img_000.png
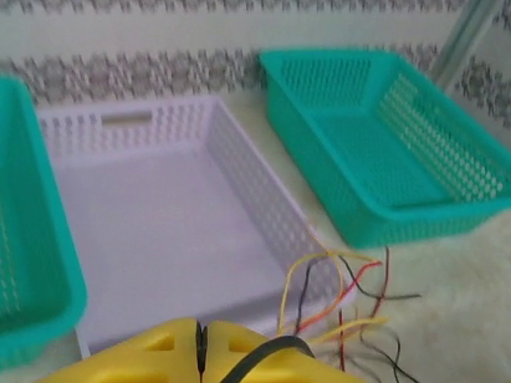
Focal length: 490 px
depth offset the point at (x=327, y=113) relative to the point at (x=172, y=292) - 32cm
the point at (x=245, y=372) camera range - 7cm
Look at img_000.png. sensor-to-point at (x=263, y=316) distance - 51cm
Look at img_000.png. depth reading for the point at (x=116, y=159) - 63cm
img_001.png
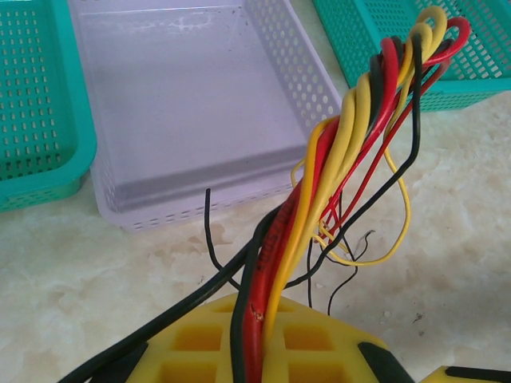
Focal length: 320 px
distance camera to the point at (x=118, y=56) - 39cm
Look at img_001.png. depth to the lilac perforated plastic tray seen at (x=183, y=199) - 26cm
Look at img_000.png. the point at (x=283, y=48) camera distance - 76cm
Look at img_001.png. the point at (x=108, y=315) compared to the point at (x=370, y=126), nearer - The point at (x=370, y=126)
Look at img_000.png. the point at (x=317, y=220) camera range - 65cm
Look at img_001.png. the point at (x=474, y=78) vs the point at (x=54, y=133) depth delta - 14cm
